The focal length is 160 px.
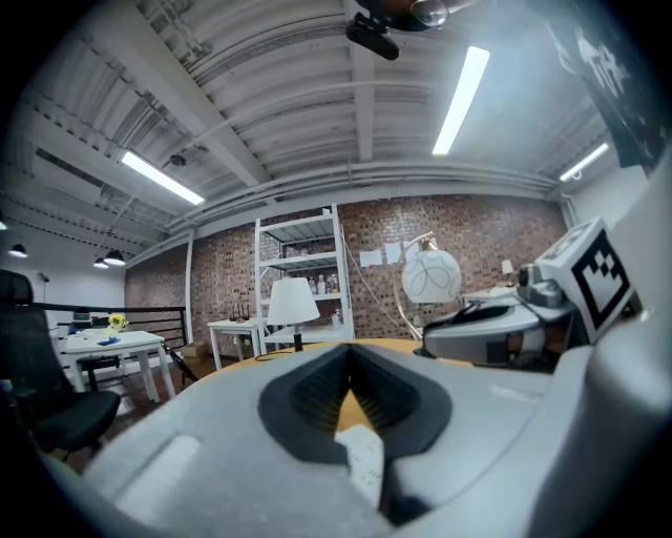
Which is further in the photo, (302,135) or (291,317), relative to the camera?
(302,135)

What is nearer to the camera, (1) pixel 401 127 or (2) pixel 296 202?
(1) pixel 401 127

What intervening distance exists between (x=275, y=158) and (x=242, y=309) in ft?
7.064

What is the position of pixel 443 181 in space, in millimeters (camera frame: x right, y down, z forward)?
(1638, -1348, 2035)

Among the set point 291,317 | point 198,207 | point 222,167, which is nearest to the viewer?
point 291,317

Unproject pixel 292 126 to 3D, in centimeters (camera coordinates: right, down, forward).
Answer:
(-51.0, -151.5, 132.7)

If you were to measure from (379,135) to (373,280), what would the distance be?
1817 mm

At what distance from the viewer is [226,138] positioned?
108.0 cm

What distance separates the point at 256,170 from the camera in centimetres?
166.5

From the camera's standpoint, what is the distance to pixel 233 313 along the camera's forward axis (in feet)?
6.654

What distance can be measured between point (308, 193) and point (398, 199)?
52.21 inches

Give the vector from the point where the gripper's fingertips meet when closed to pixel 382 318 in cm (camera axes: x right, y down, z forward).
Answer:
(53.3, 60.5, 177.2)

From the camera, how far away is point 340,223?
6.925 ft

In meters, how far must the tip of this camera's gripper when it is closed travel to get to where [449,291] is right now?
0.258

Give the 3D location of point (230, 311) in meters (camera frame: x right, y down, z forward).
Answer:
(-1.665, 0.687, 2.070)

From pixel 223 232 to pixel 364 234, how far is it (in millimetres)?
2349

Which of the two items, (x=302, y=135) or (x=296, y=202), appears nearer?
(x=302, y=135)

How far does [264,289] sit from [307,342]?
107.9 cm

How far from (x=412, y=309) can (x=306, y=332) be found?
1.318 m

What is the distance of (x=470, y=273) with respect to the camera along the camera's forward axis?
1816mm

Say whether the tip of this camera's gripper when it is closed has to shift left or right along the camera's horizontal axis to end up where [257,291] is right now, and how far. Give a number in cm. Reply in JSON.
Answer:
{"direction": "left", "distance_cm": 83.6}

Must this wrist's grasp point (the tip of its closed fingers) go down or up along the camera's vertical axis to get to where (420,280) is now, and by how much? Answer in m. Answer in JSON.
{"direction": "up", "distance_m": 0.027}

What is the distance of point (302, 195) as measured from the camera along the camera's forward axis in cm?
222.5

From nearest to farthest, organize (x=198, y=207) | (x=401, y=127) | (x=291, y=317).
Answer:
(x=291, y=317)
(x=401, y=127)
(x=198, y=207)

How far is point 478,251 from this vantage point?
184.2 cm

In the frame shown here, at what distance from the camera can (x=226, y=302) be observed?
6.892 feet

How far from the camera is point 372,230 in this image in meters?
2.055
